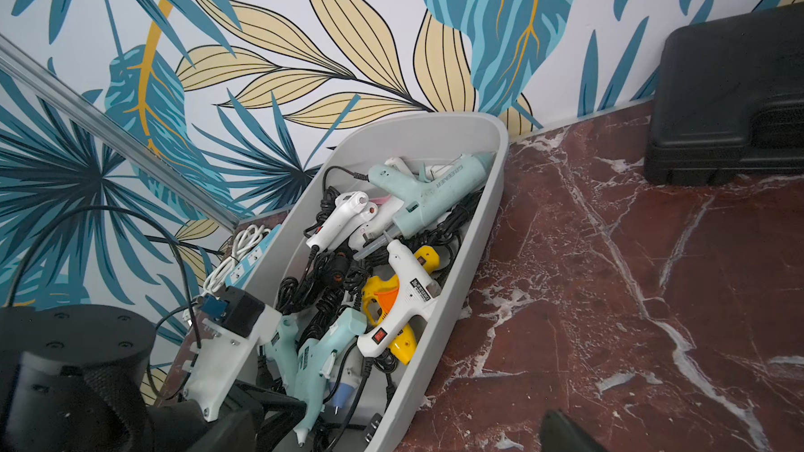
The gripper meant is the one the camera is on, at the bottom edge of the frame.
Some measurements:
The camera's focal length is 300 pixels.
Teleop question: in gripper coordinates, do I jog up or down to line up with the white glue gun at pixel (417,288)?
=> Down
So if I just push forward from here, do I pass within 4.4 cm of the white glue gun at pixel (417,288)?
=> No
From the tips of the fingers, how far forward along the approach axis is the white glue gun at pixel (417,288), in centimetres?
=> About 23 cm
